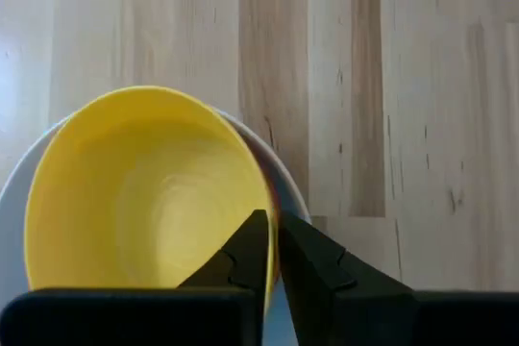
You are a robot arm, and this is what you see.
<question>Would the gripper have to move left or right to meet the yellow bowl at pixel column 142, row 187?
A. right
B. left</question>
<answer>B</answer>
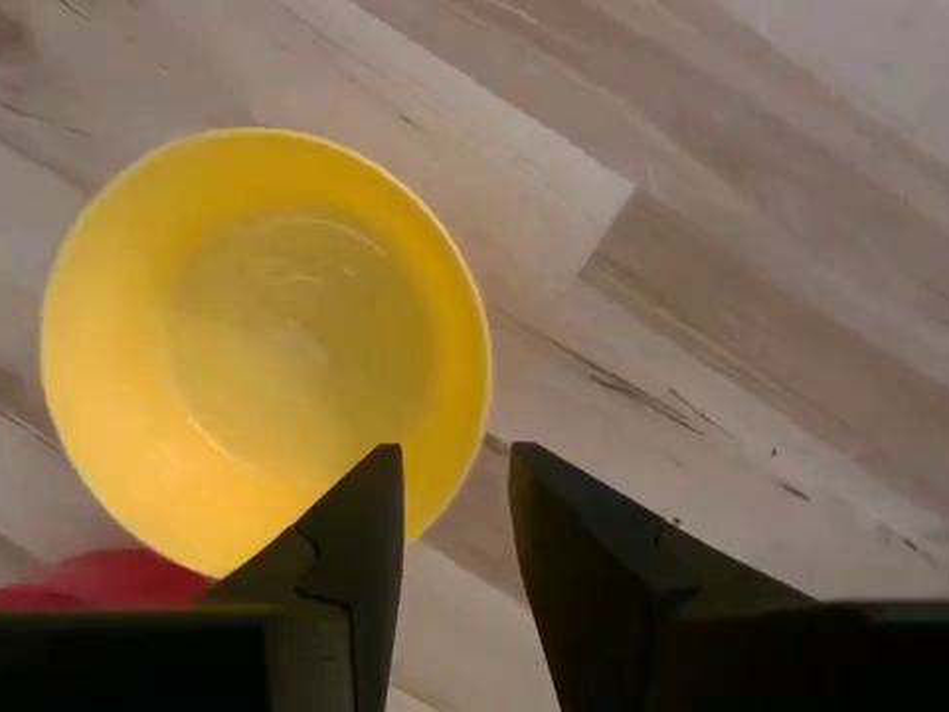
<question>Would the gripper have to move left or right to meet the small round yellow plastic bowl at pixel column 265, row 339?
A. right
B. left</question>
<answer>B</answer>
